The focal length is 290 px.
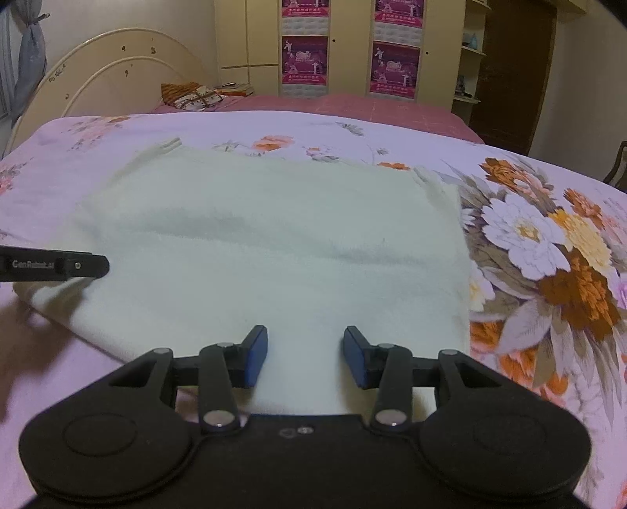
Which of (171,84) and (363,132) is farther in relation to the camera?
(171,84)

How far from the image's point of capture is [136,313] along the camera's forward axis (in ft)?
0.50

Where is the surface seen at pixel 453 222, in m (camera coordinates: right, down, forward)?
(0.126, -0.038, 0.229)

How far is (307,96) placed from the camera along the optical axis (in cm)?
222.9

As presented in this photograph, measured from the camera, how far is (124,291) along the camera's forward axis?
0.16 metres

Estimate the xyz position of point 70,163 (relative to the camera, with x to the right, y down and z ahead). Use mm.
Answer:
(-429, -186, 371)

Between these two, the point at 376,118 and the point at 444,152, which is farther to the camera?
the point at 376,118

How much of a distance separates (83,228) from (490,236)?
1.319 ft

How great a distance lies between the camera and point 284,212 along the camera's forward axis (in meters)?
0.24

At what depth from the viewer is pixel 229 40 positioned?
1915mm

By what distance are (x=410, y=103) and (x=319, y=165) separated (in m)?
1.84

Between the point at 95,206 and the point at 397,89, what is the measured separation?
8.139 ft

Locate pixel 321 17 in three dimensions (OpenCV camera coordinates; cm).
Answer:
(10.5, -199.3, 170.1)

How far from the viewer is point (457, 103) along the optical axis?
7.151 ft

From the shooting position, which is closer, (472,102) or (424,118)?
(424,118)

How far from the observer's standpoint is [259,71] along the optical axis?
2.12 metres

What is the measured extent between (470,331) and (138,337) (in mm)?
200

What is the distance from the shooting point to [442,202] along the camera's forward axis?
0.815 feet

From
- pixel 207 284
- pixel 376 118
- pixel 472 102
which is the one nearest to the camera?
pixel 207 284

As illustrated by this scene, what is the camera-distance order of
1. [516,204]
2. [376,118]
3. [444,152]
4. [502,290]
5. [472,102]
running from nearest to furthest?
1. [502,290]
2. [516,204]
3. [444,152]
4. [376,118]
5. [472,102]

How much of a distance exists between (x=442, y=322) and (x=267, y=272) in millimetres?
108

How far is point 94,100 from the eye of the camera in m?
0.99

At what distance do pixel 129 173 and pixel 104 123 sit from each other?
38.6cm
